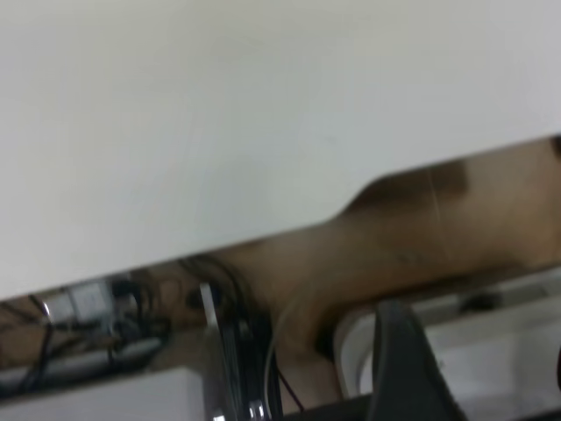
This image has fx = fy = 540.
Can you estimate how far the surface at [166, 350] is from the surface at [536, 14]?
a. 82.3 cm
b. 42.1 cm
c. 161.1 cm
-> a
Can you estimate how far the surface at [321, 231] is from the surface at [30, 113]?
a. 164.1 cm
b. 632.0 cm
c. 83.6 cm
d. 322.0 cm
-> c
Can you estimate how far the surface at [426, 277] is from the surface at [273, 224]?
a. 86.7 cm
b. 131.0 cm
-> a
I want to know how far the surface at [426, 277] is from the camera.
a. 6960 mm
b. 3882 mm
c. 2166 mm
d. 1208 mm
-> d
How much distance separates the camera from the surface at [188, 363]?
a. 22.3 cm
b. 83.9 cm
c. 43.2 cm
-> b
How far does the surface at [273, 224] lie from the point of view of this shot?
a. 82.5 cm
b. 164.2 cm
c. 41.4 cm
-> c
